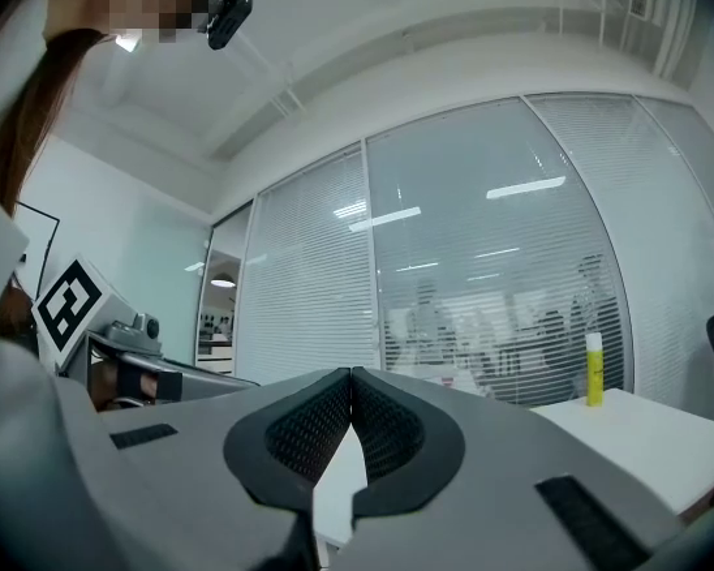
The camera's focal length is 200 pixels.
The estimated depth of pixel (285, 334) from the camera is 1.075 meters.
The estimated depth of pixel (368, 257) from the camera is 0.939 meters.
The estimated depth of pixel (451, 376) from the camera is 0.680 meters.
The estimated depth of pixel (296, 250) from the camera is 1.176 meters.
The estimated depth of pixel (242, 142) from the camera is 1.929 meters.
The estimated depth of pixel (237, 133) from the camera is 1.789 meters.
